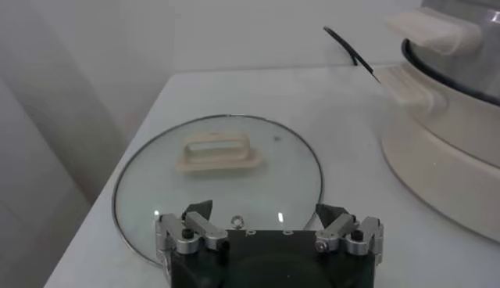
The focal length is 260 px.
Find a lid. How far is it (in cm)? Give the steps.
Location: (235, 160)
Edges: (113, 206), (316, 158)
Apparent size = √((316 - 113)² + (206 - 158)²) = 209 px
True size ≈ 28.4 cm
Distance = focal length · true size / apparent size = 260 · 28.4 / 209 = 35.3 cm
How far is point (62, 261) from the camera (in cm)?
28.4
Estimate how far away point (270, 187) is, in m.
0.340
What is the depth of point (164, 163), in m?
0.380
